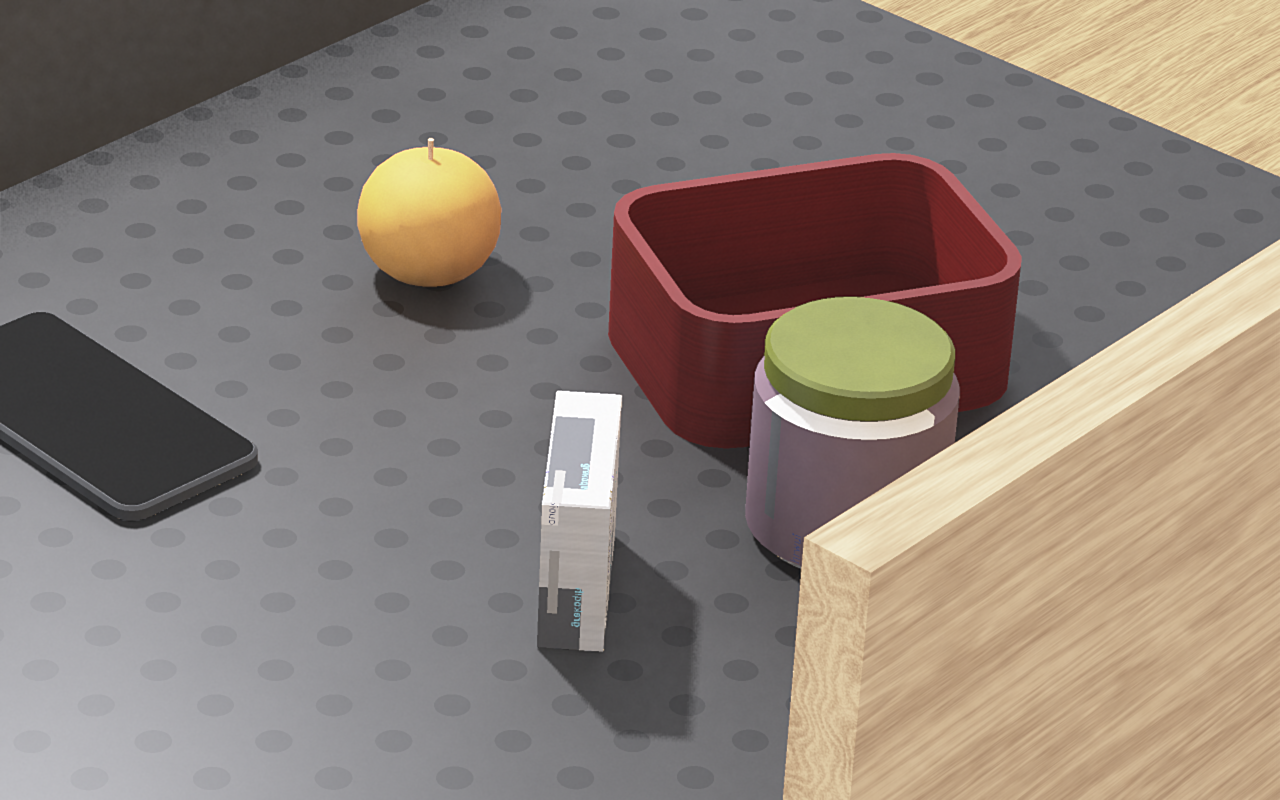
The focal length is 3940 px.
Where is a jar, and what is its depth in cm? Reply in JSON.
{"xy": [843, 413], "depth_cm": 163.2}
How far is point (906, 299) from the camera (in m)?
1.749
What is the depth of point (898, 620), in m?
0.926
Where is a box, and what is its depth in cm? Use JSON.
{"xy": [578, 521], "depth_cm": 159.0}
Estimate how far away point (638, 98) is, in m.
2.037
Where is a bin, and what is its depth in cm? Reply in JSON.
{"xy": [796, 263], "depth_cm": 187.0}
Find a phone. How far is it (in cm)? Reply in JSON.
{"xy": [108, 422], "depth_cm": 174.0}
